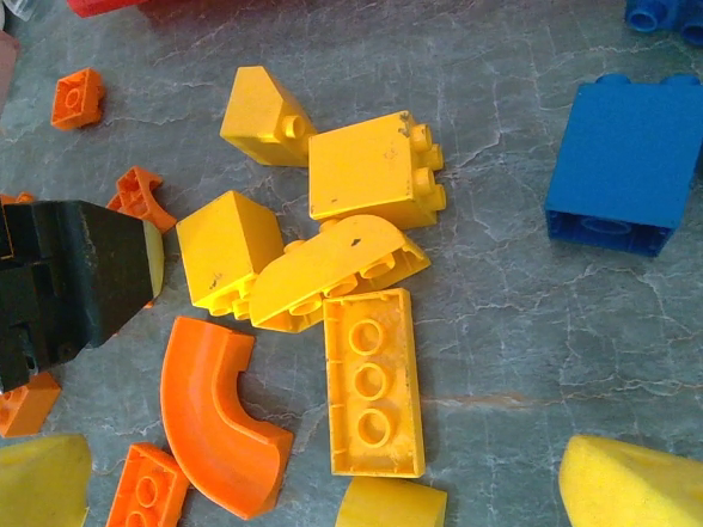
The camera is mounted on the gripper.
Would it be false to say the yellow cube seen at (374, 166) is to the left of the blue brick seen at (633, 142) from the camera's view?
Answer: No
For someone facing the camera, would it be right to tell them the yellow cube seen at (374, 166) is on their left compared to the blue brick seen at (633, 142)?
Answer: No
